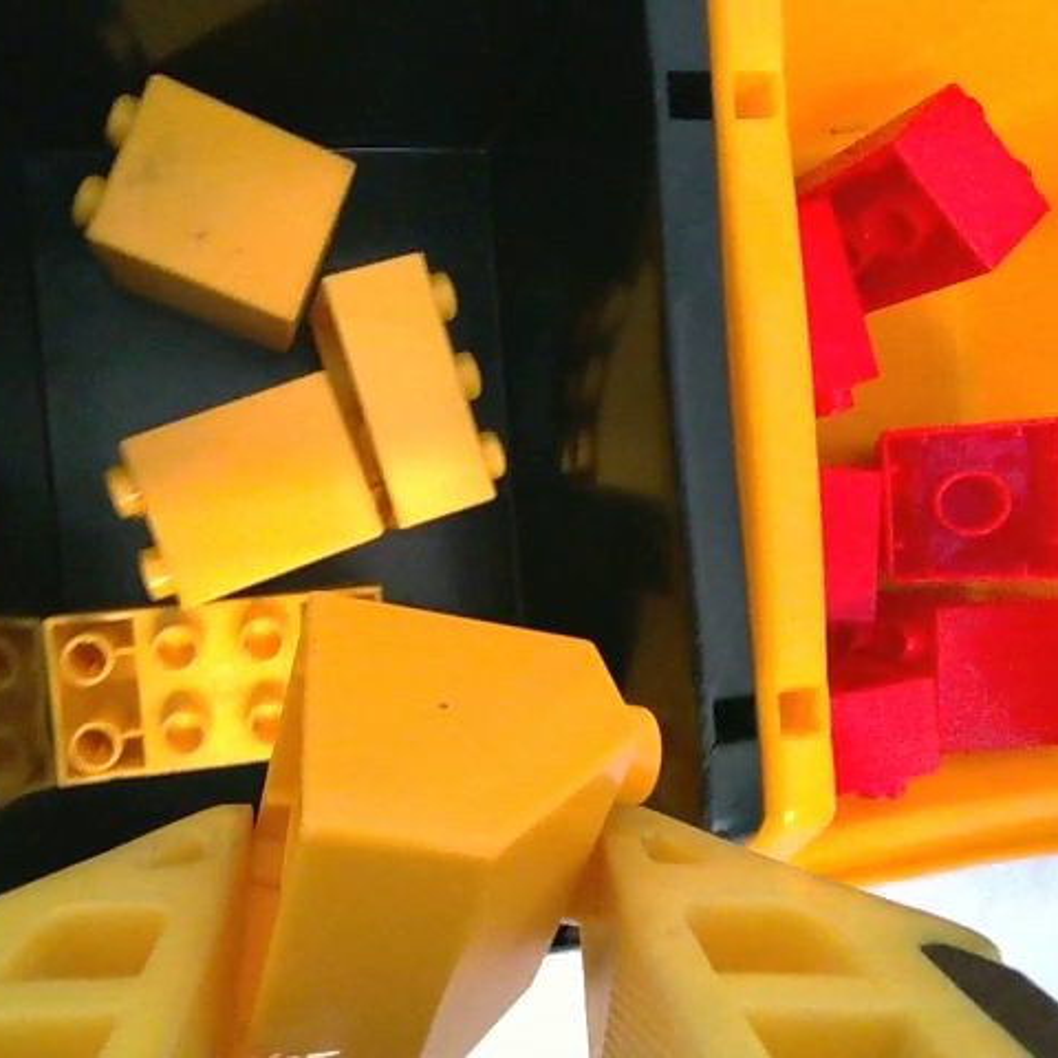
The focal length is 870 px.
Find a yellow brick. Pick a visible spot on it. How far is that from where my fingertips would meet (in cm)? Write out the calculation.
Where the fingertips would meet: at (422, 859), depth ≈ 9.3 cm
Yellow brick: at (214, 210), depth ≈ 15.2 cm
Ahead = object depth − fingertip depth = 15.2 − 9.3 = 5.9 cm
Right of the fingertips ≈ -3.6 cm
Down from the fingertips ≈ -9.2 cm
Distance = √(ahead² + right² + down²) = √(5.9² + (-3.6)² + (-9.2)²) = 11.5 cm
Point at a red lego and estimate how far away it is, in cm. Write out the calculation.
Location: (929, 192)
Edge pixels: (879, 130), (969, 277)
Apparent span = √((969 − 879)² + (277 − 130)²) = 172 px
True span ≈ 3.4 cm
Distance = focal length × true span / apparent span = 870 × 3.4 / 172 = 17.2 cm
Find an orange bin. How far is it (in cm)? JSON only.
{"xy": [1017, 342], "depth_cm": 20.2}
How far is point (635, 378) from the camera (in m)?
0.134
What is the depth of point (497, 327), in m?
0.195
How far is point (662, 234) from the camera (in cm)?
12.2
